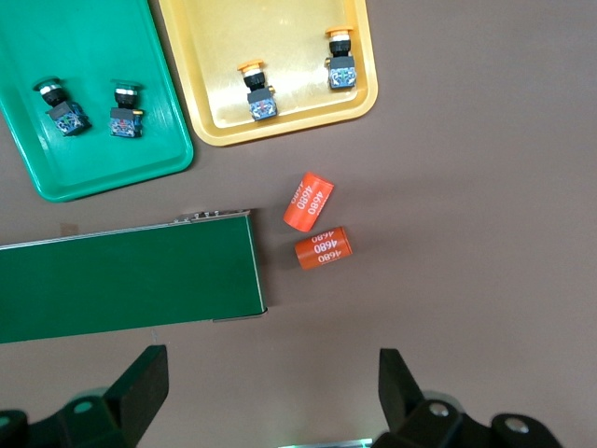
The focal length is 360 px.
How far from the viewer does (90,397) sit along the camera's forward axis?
0.109 m

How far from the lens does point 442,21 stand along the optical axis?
49.5 cm

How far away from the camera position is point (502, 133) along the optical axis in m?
0.530

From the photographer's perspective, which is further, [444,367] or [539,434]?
[444,367]

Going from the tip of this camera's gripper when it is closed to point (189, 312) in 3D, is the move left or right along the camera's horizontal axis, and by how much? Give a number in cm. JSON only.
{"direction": "left", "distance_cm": 15.4}

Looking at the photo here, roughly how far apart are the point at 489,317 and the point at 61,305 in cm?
68.1

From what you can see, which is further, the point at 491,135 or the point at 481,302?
the point at 481,302

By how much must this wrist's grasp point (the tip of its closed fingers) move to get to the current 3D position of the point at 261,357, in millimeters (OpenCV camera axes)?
(-58, 172, 470)

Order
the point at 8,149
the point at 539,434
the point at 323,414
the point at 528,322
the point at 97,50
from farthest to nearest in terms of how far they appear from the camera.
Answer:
the point at 323,414
the point at 528,322
the point at 8,149
the point at 97,50
the point at 539,434

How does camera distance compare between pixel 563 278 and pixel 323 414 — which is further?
pixel 323 414

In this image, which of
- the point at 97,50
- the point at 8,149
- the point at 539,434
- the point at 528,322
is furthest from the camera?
the point at 528,322

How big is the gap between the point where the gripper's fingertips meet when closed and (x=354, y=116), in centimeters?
41.5

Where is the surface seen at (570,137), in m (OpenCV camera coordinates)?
(0.399, -0.130, 0.529)

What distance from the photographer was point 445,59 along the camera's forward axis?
1.661 feet

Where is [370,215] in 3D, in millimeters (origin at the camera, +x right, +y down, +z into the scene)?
(110, -16, 567)

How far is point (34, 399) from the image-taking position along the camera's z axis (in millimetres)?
667

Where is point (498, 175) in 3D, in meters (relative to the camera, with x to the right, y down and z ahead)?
(0.301, -0.075, 0.545)

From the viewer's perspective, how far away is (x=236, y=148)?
21.51 inches

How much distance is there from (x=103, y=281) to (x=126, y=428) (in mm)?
473

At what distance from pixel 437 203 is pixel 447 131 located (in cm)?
11.0

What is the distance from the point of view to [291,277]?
59.7 cm

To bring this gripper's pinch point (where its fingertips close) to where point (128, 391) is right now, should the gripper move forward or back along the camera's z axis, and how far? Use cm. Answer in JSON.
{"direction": "back", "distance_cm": 4.9}

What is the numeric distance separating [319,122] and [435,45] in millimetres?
194

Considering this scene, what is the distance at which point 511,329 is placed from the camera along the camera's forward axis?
609 millimetres

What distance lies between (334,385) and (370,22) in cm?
58.7

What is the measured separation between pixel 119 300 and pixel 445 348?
0.536 metres

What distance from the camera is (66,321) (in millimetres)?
542
